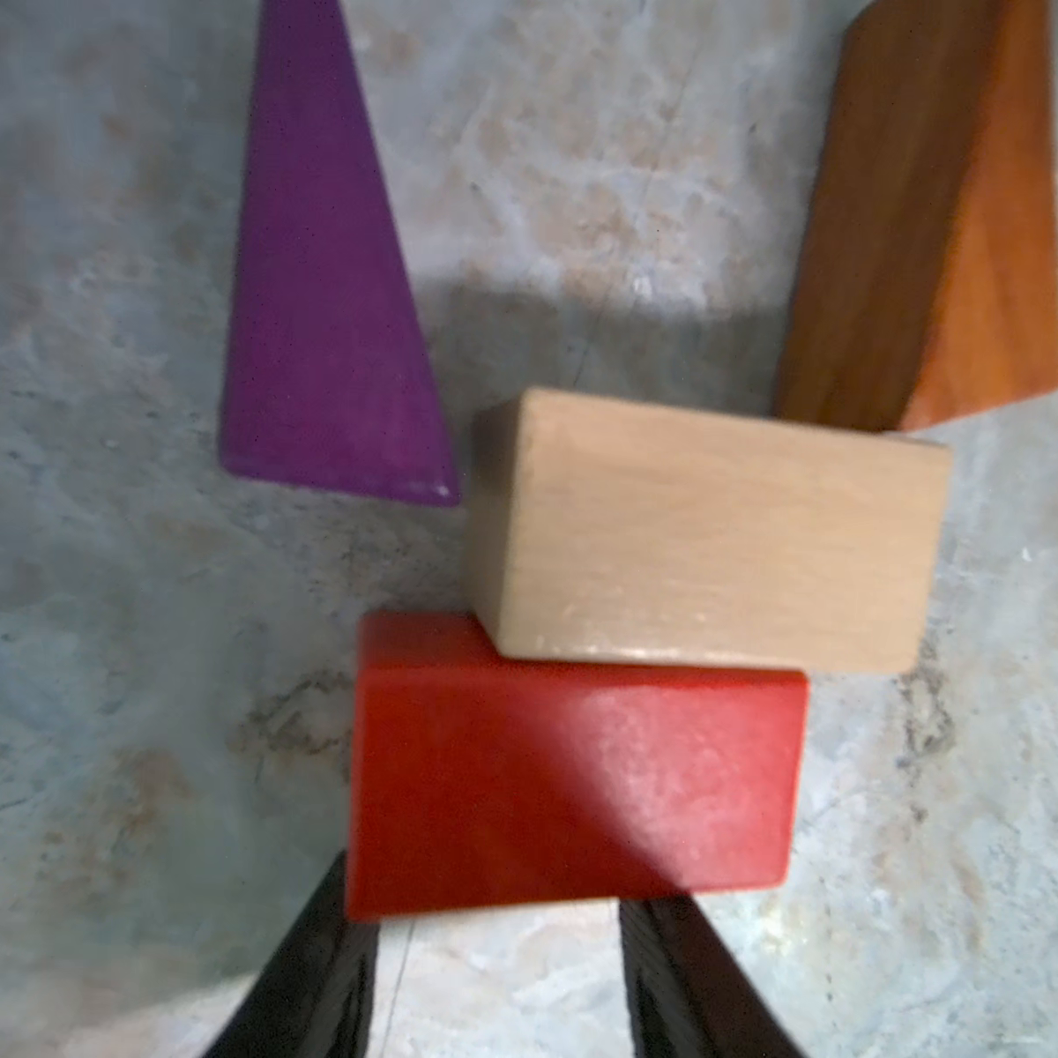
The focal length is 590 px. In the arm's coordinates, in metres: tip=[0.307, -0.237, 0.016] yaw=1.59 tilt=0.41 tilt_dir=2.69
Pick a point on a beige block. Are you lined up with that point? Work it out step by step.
Beige block: at (704, 542)
Where the gripper would land: (486, 844)
Error right in the image: about 0.021 m
Error up in the image: about 0.053 m
Image right, in the arm's axes = (cos(yaw), sin(yaw)) = (cos(1.59), sin(1.59)) = (-0.019, 1.000)
Image up, in the arm's axes = (-sin(yaw), cos(yaw)) = (-1.000, -0.019)
Move = error right * image right + error up * image up = 0.021 * (-0.019, 1.000) + 0.053 * (-1.000, -0.019) = (-0.053, 0.020) m
Target = tip + move = (0.307, -0.237) + (-0.053, 0.020) = (0.254, -0.217) m
Distance to move = sqrt((-0.053)^2 + 0.020^2) = 0.057 m
Lined up (within 0.02 m)? 0.057 >= 0.02, so no
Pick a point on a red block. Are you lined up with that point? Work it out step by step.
Red block: at (577, 778)
Where the gripper would land: (486, 844)
Error right in the image: about 0.005 m
Error up in the image: about 0.026 m
Image right, in the arm's axes = (cos(yaw), sin(yaw)) = (cos(1.59), sin(1.59)) = (-0.019, 1.000)
Image up, in the arm's axes = (-sin(yaw), cos(yaw)) = (-1.000, -0.019)
Move = error right * image right + error up * image up = 0.005 * (-0.019, 1.000) + 0.026 * (-1.000, -0.019) = (-0.026, 0.005) m
Target = tip + move = (0.307, -0.237) + (-0.026, 0.005) = (0.281, -0.232) m
Distance to move = sqrt((-0.026)^2 + 0.005^2) = 0.026 m
Lined up (within 0.02 m)? 0.026 >= 0.02, so no
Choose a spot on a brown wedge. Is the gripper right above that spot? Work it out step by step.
Brown wedge: at (941, 229)
Where the gripper would land: (486, 844)
Error right in the image: about 0.054 m
Error up in the image: about 0.089 m
Image right, in the arm's axes = (cos(yaw), sin(yaw)) = (cos(1.59), sin(1.59)) = (-0.019, 1.000)
Image up, in the arm's axes = (-sin(yaw), cos(yaw)) = (-1.000, -0.019)
Move = error right * image right + error up * image up = 0.054 * (-0.019, 1.000) + 0.089 * (-1.000, -0.019) = (-0.090, 0.052) m
Target = tip + move = (0.307, -0.237) + (-0.090, 0.052) = (0.217, -0.185) m
Distance to move = sqrt((-0.090)^2 + 0.052^2) = 0.104 m
Lined up (within 0.02 m)? 0.104 >= 0.02, so no
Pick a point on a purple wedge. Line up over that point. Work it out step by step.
Purple wedge: at (318, 322)
Where the gripper would land: (486, 844)
Error right in the image: about -0.024 m
Error up in the image: about 0.075 m
Image right, in the arm's axes = (cos(yaw), sin(yaw)) = (cos(1.59), sin(1.59)) = (-0.019, 1.000)
Image up, in the arm's axes = (-sin(yaw), cos(yaw)) = (-1.000, -0.019)
Move = error right * image right + error up * image up = -0.024 * (-0.019, 1.000) + 0.075 * (-1.000, -0.019) = (-0.075, -0.025) m
Target = tip + move = (0.307, -0.237) + (-0.075, -0.025) = (0.232, -0.262) m
Distance to move = sqrt((-0.075)^2 + (-0.025)^2) = 0.079 m
Lined up before moving (within 0.02 m)? 0.079 >= 0.02, so no
